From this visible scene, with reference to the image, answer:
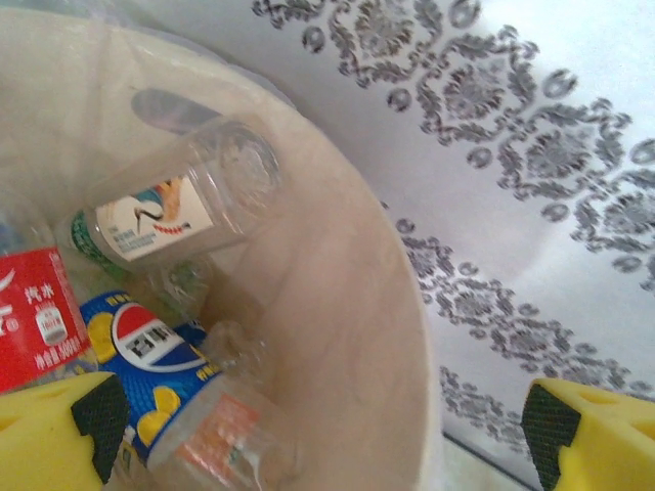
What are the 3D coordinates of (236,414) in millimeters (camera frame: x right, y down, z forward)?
(-42, 83, 201)

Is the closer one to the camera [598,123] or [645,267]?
[598,123]

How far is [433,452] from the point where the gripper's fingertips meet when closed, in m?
0.075

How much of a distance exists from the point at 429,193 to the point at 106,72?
20.1cm

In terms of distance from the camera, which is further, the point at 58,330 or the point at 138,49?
the point at 138,49

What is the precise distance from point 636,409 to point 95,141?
262mm

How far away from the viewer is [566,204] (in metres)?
0.242

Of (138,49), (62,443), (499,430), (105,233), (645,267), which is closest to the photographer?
(62,443)

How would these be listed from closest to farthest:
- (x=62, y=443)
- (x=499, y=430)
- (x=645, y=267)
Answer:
(x=62, y=443) < (x=645, y=267) < (x=499, y=430)

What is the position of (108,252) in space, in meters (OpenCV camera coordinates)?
(-0.120, 0.002, 0.227)

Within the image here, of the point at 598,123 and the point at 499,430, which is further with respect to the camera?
the point at 499,430

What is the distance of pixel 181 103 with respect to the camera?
0.218 metres

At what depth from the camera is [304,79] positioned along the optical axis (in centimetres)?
24.8

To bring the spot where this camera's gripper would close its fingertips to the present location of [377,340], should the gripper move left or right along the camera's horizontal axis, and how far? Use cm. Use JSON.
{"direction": "right", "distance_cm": 2.6}

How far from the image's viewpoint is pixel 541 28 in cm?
18.6

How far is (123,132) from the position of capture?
0.758ft

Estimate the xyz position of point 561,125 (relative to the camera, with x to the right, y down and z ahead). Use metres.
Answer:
(0.128, -0.066, 0.212)

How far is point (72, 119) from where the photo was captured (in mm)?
213

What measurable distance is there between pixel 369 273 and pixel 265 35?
0.508ft

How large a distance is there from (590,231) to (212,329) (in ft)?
0.825

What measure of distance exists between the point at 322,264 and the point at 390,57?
12.1 centimetres

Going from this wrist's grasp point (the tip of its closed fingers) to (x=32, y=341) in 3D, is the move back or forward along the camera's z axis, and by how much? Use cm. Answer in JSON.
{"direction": "forward", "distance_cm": 5.0}

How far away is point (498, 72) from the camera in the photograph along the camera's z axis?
0.206m

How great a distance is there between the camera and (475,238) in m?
0.285

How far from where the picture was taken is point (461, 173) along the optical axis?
0.833 ft

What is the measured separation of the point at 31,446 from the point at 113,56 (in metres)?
0.185

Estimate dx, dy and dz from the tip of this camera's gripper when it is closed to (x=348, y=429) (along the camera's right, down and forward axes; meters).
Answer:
(0.012, 0.051, 0.096)
